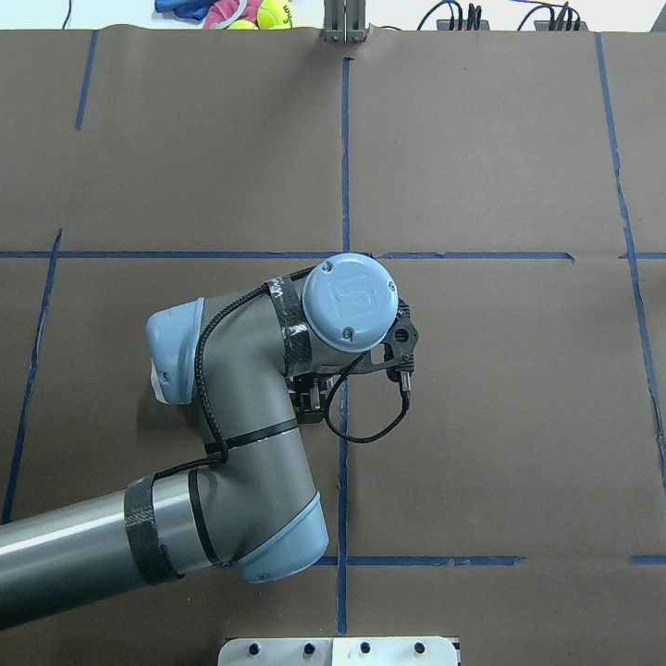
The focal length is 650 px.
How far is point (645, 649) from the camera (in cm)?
72.4
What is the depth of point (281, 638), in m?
0.713
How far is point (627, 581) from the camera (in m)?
0.754
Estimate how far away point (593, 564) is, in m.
0.757
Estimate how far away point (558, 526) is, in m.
0.770
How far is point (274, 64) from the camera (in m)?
1.018
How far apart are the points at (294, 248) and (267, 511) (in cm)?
48.5
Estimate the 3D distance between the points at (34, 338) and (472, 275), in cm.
59.0
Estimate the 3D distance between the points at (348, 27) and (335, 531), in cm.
74.3
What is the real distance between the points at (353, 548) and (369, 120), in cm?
61.5
